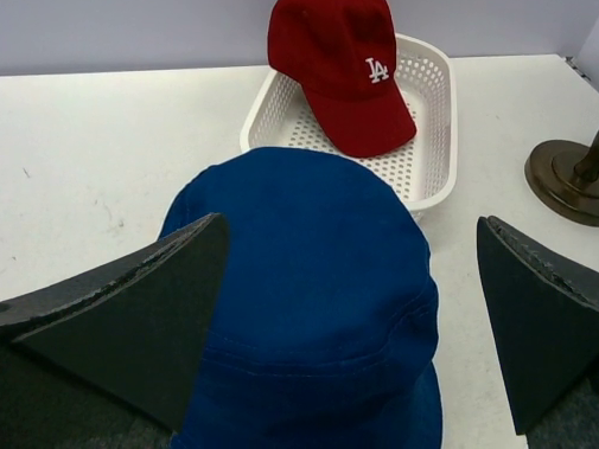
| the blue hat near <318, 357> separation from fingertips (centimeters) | 9 |
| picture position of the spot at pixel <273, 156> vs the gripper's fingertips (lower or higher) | higher |
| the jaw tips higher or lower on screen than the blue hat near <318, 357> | higher |
